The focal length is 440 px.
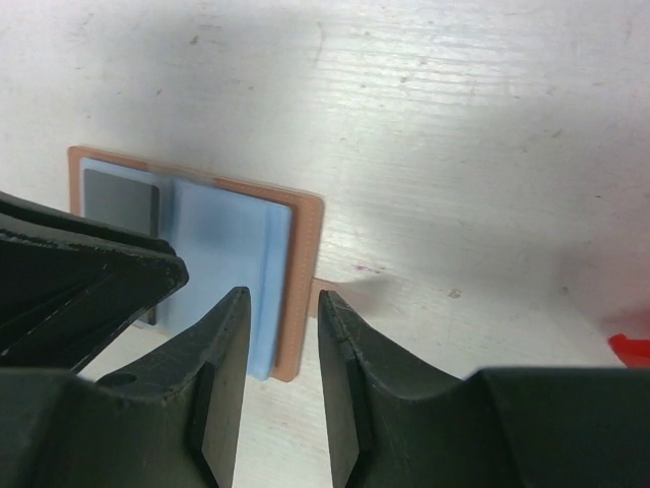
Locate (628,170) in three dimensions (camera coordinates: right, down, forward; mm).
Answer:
(114, -28, 174)

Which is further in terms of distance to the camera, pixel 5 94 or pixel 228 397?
pixel 5 94

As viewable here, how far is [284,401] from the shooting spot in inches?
9.92

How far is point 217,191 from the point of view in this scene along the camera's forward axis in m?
0.23

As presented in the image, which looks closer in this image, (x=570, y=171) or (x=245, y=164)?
(x=570, y=171)

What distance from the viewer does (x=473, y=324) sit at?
0.680ft

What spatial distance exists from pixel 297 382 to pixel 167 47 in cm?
19.1

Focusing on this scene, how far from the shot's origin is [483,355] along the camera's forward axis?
20.9cm

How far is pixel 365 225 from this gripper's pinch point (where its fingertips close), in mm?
75

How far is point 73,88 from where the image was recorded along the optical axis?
9.52 inches

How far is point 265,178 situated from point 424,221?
0.08 metres

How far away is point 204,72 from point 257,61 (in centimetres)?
3.0

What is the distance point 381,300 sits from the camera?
0.715 feet

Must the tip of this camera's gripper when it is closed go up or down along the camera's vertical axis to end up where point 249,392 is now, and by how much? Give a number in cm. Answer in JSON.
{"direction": "down", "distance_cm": 7.0}

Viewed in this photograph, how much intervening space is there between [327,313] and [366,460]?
0.06 metres

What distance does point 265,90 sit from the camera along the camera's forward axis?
0.21 meters

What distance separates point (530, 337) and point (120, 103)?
0.24 metres

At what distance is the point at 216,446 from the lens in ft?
0.26

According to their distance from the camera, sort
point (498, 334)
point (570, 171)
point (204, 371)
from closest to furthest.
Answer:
point (204, 371)
point (570, 171)
point (498, 334)

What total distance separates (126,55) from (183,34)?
0.04m

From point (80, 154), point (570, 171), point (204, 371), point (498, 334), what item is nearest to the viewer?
point (204, 371)

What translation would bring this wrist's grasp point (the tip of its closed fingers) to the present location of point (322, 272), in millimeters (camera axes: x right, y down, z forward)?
(13, -3, 75)

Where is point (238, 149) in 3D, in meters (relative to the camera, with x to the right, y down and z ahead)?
(-0.044, -0.048, 0.220)

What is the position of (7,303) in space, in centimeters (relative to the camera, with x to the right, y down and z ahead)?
(-10.3, 1.9, 13.5)

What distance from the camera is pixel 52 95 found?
248 millimetres

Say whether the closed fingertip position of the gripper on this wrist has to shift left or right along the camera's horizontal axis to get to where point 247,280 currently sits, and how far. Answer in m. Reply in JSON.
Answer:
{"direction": "left", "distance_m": 0.026}

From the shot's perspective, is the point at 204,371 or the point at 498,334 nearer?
the point at 204,371
